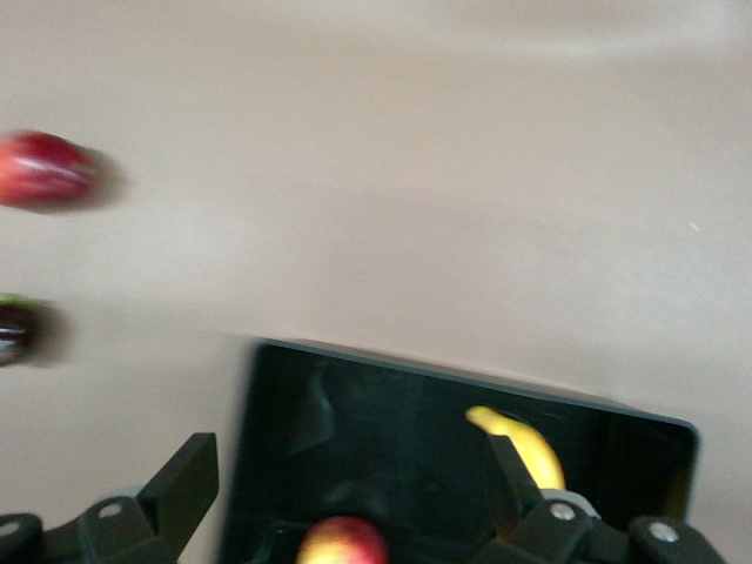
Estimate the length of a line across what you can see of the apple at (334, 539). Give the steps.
True size: about 7.1 cm
Edges: (303, 539), (384, 539)
Apparent size = 384 - 303 = 81 px
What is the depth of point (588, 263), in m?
0.408
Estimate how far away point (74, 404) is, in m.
0.438
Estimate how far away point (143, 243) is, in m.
0.435
